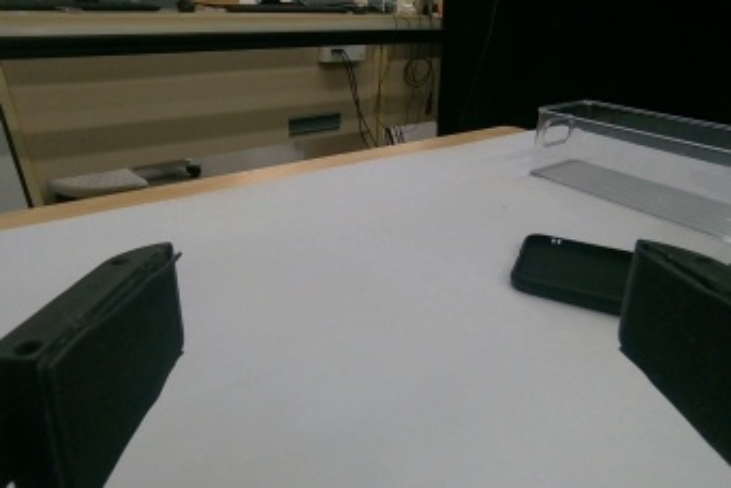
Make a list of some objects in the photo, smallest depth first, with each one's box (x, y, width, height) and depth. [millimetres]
black smartphone: [511, 233, 122, 84]; 325 mm
white power outlet: [318, 45, 48, 17]; 1612 mm

